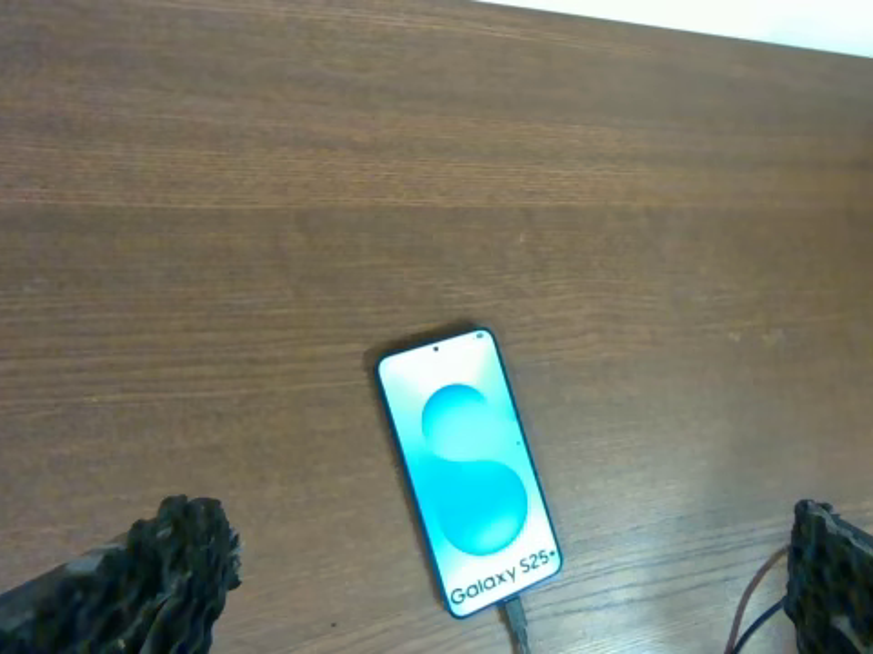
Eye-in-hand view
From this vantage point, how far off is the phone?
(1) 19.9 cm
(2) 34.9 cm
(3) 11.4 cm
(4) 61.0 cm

2

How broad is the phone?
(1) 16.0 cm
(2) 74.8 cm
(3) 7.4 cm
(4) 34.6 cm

3

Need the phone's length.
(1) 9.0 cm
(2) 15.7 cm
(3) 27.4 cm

2

